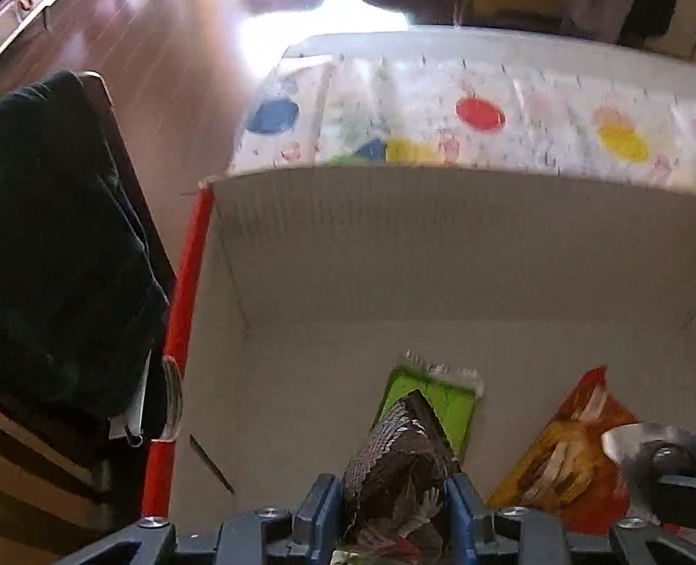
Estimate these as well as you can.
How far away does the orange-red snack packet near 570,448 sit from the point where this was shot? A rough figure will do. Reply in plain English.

Roughly 8 inches from the viewpoint.

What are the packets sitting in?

They are inside an open cardboard box with a pale interior.

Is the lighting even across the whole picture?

No, there's a bright glare at the top.

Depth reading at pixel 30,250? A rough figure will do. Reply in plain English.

17 inches or so.

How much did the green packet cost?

Can't tell from the photo.

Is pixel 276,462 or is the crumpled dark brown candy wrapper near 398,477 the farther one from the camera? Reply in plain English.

That would be pixel 276,462.

